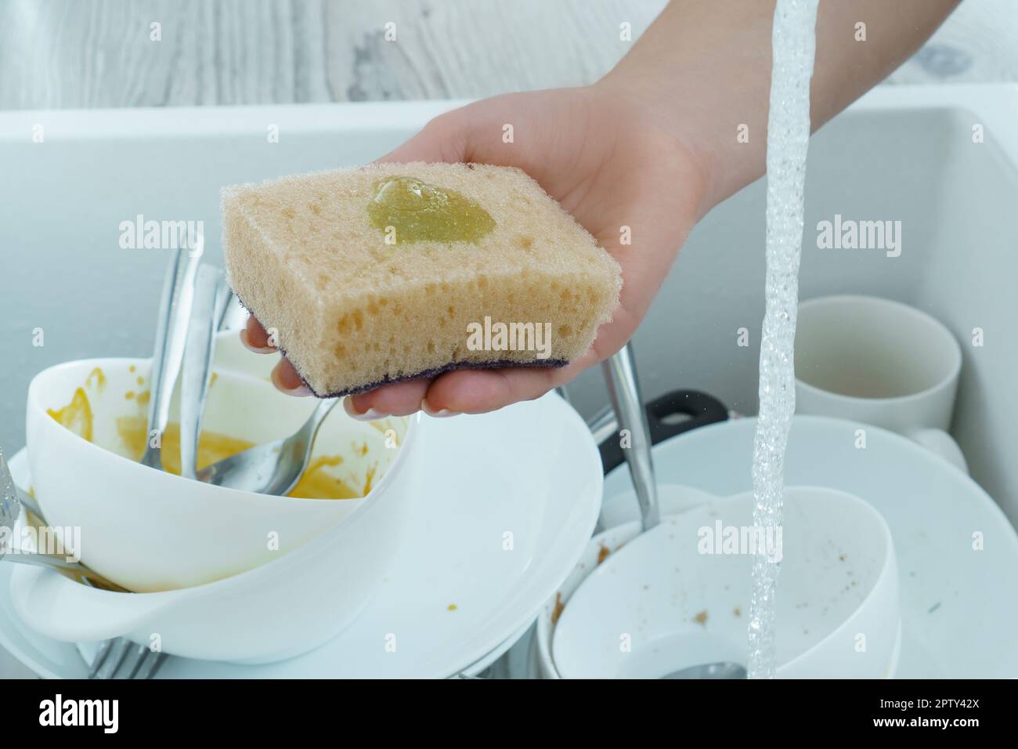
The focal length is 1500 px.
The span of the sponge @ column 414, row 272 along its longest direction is 0.129 m.
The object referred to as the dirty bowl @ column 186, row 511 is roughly 0.122 m long.
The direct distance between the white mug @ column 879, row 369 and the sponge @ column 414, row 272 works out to 0.328 m.
